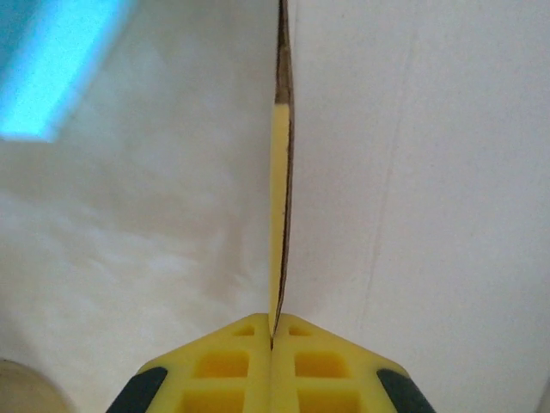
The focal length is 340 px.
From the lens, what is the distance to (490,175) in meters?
0.137

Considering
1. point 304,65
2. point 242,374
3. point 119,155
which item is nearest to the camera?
point 242,374

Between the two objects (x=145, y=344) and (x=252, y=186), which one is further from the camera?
(x=145, y=344)

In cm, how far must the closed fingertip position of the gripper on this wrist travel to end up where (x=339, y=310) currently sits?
7.9

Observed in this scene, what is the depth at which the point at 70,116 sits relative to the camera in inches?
6.59

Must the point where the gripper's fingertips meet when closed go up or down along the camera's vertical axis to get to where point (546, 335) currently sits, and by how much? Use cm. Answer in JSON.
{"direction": "down", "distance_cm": 2.1}

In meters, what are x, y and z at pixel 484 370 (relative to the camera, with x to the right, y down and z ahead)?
(0.101, 0.075, 0.156)

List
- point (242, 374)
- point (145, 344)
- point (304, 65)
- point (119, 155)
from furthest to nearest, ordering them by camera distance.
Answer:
point (145, 344), point (119, 155), point (304, 65), point (242, 374)

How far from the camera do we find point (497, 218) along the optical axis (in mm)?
140

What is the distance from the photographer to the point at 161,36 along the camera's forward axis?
0.492 ft

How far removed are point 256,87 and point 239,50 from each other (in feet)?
0.056

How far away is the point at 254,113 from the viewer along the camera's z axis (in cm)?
15.0

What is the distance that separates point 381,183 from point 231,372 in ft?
0.340

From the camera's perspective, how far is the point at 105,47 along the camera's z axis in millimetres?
155

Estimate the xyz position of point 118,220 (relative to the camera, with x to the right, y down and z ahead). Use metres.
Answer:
(-0.079, 0.006, 0.176)

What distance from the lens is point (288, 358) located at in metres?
0.068

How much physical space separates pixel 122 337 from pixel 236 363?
0.150m

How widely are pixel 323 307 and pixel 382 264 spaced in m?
0.036

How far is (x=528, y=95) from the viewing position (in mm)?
128

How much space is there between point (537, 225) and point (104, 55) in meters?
0.205

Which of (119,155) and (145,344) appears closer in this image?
(119,155)

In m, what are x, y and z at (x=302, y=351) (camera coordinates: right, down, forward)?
(0.007, 0.030, 0.071)

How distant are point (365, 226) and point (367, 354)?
0.088 meters

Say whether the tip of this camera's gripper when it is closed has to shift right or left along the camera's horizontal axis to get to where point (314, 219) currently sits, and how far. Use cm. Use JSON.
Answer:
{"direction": "right", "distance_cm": 2.0}

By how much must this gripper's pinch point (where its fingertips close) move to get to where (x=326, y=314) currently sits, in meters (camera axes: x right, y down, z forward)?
(0.027, 0.017, 0.072)

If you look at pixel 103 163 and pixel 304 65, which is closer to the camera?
pixel 304 65

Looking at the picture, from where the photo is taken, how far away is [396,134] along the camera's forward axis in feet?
0.462
